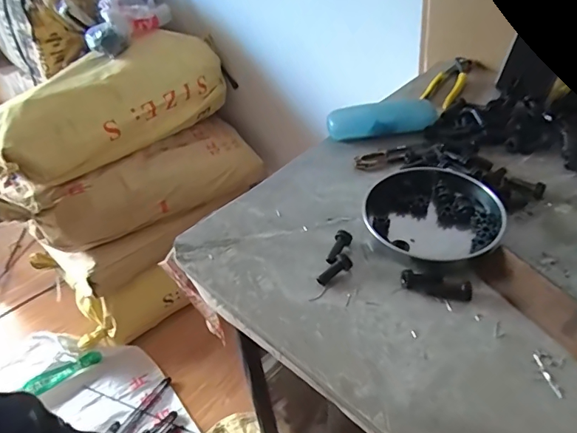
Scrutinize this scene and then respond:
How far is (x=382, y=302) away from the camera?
0.42m

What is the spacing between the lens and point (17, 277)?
1.58m

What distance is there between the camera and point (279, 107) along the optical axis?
1.54 m

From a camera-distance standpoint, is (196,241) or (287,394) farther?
(287,394)

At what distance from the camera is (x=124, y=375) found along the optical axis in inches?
48.75

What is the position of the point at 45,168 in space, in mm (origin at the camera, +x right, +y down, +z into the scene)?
(-530, -105, 963)

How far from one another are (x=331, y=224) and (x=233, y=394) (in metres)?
0.84

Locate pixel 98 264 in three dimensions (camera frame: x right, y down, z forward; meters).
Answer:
(-0.499, 0.125, 1.162)

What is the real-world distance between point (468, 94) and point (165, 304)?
3.273 ft

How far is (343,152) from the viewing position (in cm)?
60.6

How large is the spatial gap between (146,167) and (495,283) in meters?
0.94

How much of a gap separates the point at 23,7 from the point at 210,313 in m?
1.24

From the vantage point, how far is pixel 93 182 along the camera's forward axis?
1072 millimetres

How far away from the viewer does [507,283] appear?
0.41 m

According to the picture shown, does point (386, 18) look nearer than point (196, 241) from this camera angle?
No

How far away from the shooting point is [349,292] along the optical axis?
0.43 meters

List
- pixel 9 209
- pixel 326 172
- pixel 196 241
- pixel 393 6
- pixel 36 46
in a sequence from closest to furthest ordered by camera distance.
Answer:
pixel 196 241 < pixel 326 172 < pixel 9 209 < pixel 36 46 < pixel 393 6

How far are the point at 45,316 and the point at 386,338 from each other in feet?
4.58

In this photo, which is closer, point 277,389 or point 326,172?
point 326,172

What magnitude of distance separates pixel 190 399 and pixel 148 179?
1.962ft

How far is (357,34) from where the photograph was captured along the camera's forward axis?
1.50 metres

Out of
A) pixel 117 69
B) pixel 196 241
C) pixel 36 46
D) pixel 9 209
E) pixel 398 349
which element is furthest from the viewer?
pixel 36 46

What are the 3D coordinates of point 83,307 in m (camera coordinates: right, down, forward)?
(-0.604, 0.266, 1.300)
